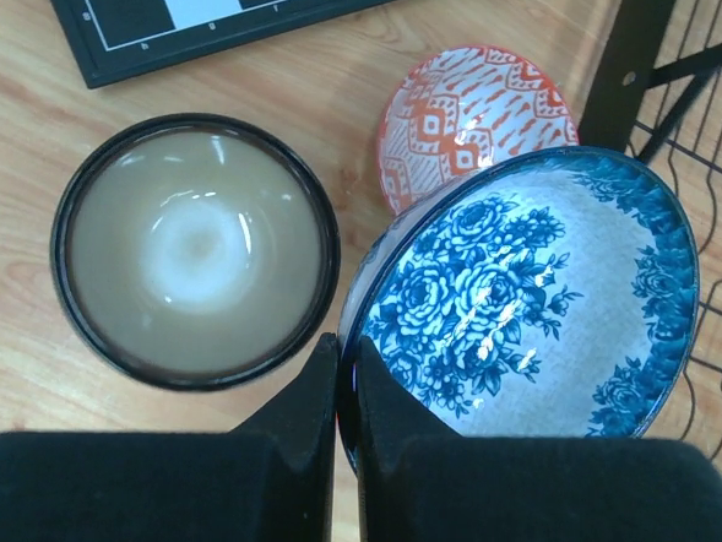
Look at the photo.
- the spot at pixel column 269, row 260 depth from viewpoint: 264 mm
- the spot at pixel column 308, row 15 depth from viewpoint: 286 mm
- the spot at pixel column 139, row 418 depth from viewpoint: 289 mm
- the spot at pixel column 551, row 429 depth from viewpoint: 183 mm
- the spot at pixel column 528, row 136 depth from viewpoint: 289 mm
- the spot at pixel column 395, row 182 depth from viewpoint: 286 mm
